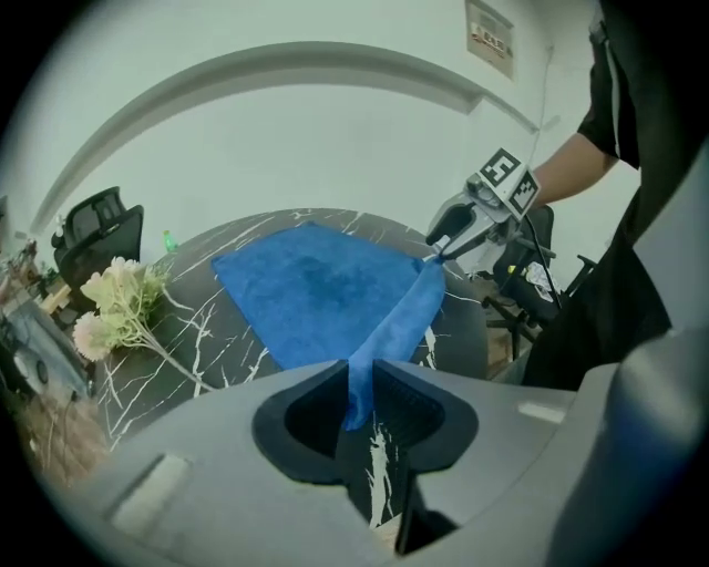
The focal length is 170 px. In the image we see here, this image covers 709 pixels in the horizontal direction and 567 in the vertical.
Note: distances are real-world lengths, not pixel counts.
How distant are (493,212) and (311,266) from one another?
1.038ft

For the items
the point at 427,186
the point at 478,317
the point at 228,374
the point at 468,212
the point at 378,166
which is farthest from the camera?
the point at 427,186

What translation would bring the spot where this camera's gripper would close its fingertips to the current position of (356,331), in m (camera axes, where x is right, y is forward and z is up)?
(-0.010, 0.085, -0.009)

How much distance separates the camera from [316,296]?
0.785ft

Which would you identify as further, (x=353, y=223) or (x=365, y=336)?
(x=353, y=223)

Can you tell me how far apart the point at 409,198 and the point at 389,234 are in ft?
2.48

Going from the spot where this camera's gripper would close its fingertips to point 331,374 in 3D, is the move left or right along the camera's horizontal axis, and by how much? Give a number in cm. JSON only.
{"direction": "left", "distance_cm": 2.3}

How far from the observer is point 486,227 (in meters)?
0.21

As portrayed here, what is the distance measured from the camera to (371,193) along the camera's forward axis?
0.96 metres

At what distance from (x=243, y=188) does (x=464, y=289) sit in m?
1.11

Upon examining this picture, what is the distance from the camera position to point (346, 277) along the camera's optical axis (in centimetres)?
27.7

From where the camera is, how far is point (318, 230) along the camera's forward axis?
438mm

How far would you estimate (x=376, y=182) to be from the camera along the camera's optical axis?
91.6 centimetres

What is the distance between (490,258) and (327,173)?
1470 millimetres

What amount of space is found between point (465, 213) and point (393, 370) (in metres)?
0.29

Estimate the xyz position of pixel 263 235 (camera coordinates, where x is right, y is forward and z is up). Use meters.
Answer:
(-0.261, 0.418, 0.123)

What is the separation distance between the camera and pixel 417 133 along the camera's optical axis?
2.499ft

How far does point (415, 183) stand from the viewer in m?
0.96

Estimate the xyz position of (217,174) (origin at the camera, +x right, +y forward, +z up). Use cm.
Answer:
(-77.3, 66.9, 58.4)

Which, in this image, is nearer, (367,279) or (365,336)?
(365,336)

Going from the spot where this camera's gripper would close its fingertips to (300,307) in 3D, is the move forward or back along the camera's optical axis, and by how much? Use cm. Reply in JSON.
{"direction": "forward", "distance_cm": 11.0}

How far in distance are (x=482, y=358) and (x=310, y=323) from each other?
0.22 metres

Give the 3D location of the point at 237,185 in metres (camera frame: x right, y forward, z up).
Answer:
(-0.671, 0.743, 0.529)

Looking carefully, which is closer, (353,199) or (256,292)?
(256,292)

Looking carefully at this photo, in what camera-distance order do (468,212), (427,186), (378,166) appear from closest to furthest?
(468,212)
(378,166)
(427,186)

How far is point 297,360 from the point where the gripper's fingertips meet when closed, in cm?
9.4

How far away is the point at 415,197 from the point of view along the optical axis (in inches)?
40.36
